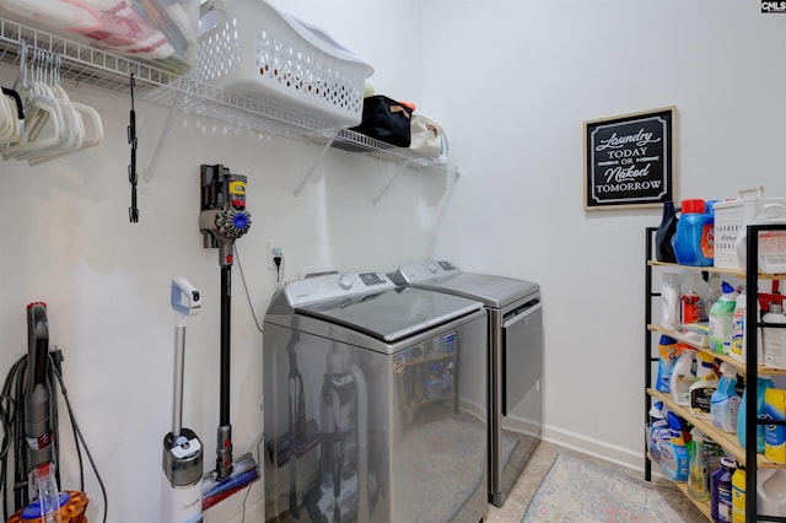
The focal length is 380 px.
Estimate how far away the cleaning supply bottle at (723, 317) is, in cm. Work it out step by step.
Endpoints: (725, 281), (717, 352)
True size ≈ 27.6 cm
Size in pixels = sqrt((725 - 717)^2 + (352 - 281)^2) = 71 px
Distance from the camera = focal length * true size / size in pixels = 380 * 27.6 / 71 = 147.7 cm
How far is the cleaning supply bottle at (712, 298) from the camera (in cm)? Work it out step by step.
Endpoints: (713, 272), (707, 317)
True size ≈ 20.6 cm
Size in pixels = sqrt((713 - 707)^2 + (317 - 272)^2) = 45 px
Distance from the camera = focal length * true size / size in pixels = 380 * 20.6 / 45 = 174.0 cm
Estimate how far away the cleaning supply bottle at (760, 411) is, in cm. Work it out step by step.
Endpoints: (769, 378), (757, 452)
True size ≈ 26.4 cm
Size in pixels = sqrt((769 - 757)^2 + (452 - 378)^2) = 75 px
Distance from the camera = focal length * true size / size in pixels = 380 * 26.4 / 75 = 133.8 cm
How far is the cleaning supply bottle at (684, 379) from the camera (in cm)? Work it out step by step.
Endpoints: (689, 346), (678, 405)
True size ≈ 26.9 cm
Size in pixels = sqrt((689 - 678)^2 + (405 - 346)^2) = 60 px
Distance from the camera = focal length * true size / size in pixels = 380 * 26.9 / 60 = 170.4 cm
